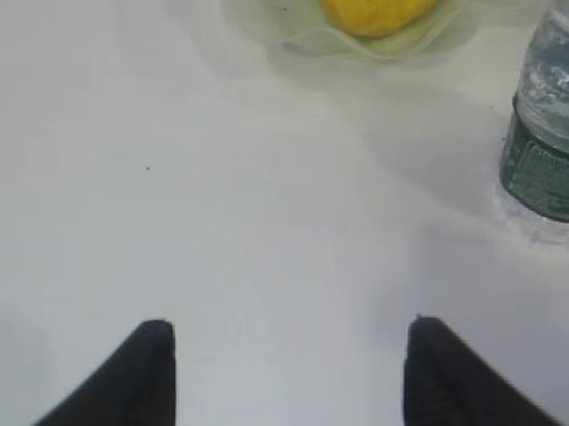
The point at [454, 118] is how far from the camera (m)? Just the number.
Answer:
0.367
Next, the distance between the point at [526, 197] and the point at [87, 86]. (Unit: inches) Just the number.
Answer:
10.6
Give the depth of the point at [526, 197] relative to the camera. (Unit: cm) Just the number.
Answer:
29.8
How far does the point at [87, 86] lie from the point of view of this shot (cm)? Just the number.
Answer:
41.6
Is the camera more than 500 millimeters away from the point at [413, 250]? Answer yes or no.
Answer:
no
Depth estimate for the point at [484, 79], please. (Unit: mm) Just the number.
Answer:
376
